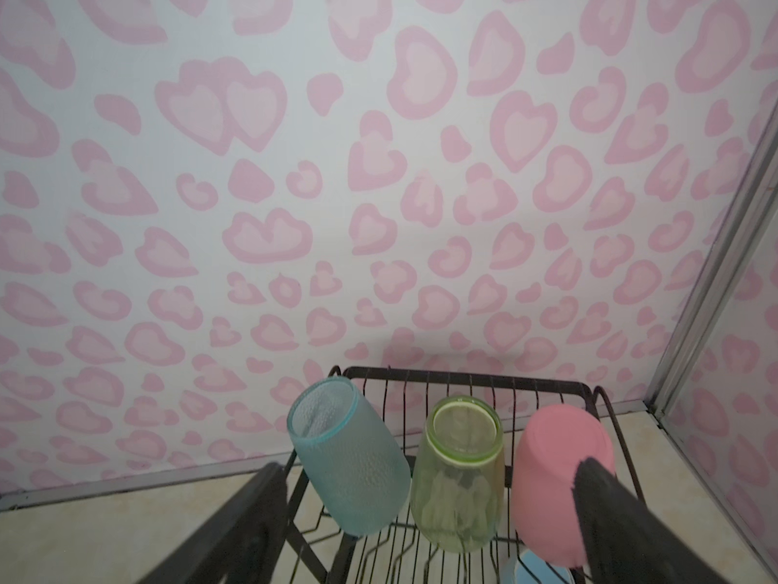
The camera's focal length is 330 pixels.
Figure out the distance from the fingertips to the racked pink tumbler at (563, 436).
A) 8 centimeters
B) 18 centimeters
B) 18 centimeters

Report the distance the green tumbler at (456, 487) lies ahead of the fingertips along the gripper's heading.
A) 19 centimeters
B) 10 centimeters
B) 10 centimeters

which way in the cam pic up or down so the jaws face the green tumbler at (456, 487)
A) up
B) down
B) down

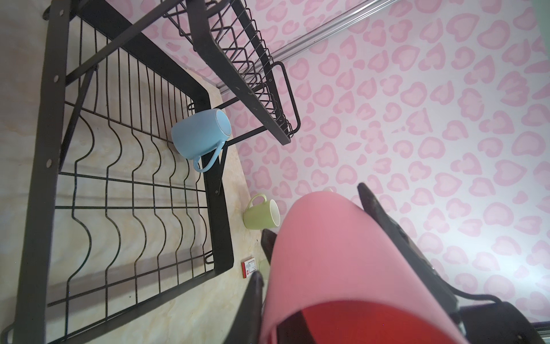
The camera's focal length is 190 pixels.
Figure out the distance from the fingertips to the mug at (201, 134).
A) 19 centimeters
B) 34 centimeters
C) 10 centimeters
D) 62 centimeters
B) 34 centimeters

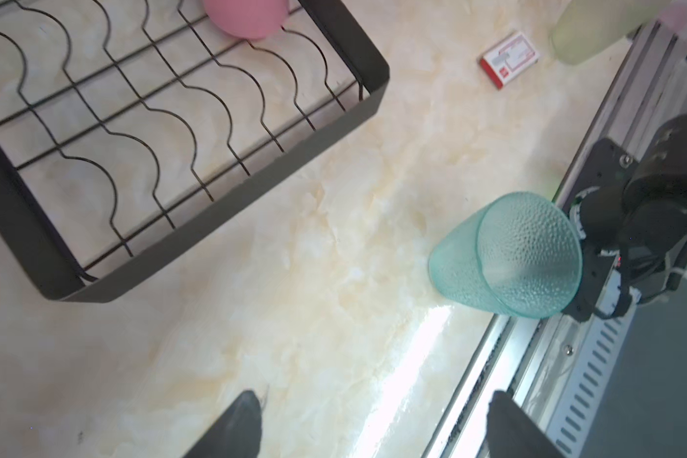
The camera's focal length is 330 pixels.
Figure out the distance from the fingertips to the small red-and-white box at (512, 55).
A) 88 centimeters
B) 41 centimeters
B) 41 centimeters

